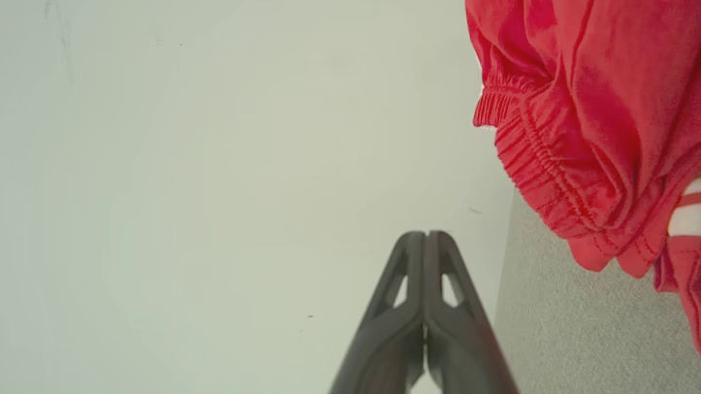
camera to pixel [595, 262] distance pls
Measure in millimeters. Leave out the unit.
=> 162
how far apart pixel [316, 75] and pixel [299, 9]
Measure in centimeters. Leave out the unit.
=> 7.4
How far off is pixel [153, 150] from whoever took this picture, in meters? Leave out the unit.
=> 0.634
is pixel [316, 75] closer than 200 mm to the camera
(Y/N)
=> N
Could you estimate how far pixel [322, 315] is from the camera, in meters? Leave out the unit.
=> 0.721
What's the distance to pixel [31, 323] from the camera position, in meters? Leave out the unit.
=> 0.759
